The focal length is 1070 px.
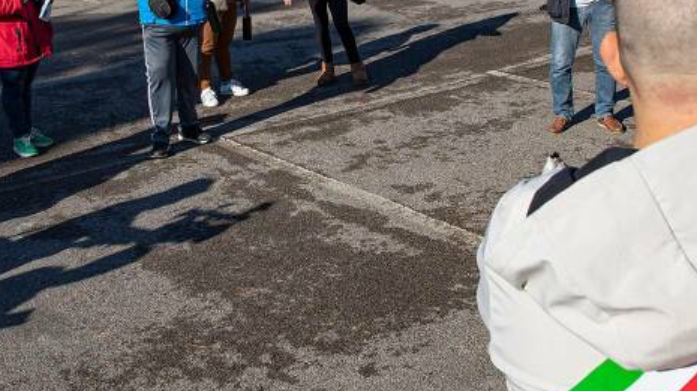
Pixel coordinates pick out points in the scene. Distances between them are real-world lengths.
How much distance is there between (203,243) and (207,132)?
225cm

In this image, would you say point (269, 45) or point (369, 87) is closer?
point (369, 87)

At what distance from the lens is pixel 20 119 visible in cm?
770

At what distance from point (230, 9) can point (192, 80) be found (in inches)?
57.6

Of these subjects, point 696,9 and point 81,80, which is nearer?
point 696,9

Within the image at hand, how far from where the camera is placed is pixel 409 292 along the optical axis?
5.20 m

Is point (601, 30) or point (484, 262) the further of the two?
point (601, 30)

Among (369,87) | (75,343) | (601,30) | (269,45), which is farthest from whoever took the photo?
(269,45)

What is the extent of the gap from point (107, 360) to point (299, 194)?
221 cm

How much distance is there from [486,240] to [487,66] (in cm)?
828

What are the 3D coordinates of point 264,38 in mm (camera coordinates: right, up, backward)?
(-922, 1728, -11636)

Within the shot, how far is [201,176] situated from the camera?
7.12 m

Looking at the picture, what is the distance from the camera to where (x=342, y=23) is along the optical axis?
9.11 m

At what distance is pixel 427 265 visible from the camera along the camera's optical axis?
18.0ft

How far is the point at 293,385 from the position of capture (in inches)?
174

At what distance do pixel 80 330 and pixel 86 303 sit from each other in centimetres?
30

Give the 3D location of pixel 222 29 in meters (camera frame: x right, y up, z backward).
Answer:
(-1.06, 1.41, -8.95)

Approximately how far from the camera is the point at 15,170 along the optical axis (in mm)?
7475

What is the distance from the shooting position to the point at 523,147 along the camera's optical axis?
7.30 meters

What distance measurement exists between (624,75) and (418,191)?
4935 millimetres

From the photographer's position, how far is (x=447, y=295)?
5135 mm

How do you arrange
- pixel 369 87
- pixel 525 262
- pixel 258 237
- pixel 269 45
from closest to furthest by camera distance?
pixel 525 262 → pixel 258 237 → pixel 369 87 → pixel 269 45

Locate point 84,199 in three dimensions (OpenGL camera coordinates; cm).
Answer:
(-169, -3, -680)
